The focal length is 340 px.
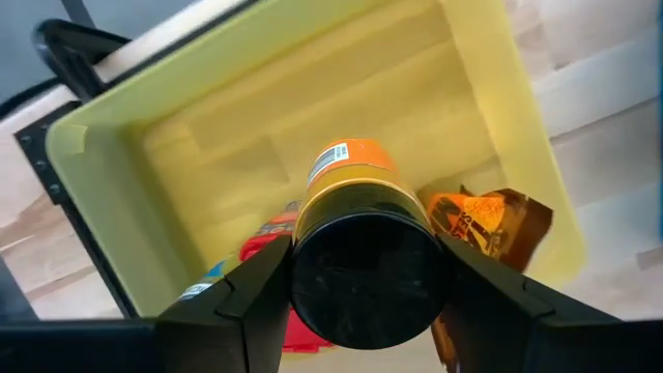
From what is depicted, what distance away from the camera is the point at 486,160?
0.220 m

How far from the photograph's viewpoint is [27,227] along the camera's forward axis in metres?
0.296

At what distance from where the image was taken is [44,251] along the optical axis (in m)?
0.299

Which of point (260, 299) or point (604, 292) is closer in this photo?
point (260, 299)

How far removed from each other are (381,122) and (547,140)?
4.18 inches

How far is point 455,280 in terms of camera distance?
89 millimetres

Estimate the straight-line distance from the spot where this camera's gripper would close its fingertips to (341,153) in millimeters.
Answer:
39

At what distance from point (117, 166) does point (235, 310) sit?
0.730ft

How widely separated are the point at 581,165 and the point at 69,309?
1.427 ft

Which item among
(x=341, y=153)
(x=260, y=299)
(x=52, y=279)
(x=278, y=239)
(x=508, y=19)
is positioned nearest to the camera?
(x=260, y=299)

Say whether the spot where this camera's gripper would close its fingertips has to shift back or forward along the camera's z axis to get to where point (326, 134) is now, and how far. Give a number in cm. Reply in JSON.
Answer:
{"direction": "forward", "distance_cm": 12.5}

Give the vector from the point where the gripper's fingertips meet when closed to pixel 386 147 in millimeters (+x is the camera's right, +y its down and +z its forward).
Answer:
(26, -48, 120)

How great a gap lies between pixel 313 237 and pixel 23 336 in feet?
0.185

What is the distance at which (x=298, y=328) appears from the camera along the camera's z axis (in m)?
0.173

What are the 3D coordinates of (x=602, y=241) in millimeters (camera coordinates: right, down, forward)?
(178, 35, 220)

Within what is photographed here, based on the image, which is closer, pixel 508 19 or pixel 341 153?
pixel 341 153

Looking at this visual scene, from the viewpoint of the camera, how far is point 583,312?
61mm

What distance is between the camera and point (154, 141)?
0.256 meters

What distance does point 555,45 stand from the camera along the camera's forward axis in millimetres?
200

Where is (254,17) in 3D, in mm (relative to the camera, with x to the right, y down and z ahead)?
(-41, -88, 169)

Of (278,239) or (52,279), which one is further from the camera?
(52,279)

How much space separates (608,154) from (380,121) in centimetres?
14.4

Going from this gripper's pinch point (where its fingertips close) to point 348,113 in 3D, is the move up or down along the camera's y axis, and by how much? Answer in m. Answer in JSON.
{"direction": "up", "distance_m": 0.071}

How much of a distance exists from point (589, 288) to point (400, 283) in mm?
216

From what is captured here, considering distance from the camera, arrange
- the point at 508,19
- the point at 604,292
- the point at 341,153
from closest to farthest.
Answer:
1. the point at 341,153
2. the point at 508,19
3. the point at 604,292

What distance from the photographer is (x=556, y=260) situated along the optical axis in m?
0.228

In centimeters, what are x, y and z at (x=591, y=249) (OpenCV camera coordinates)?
(17.2, 4.0, 22.2)
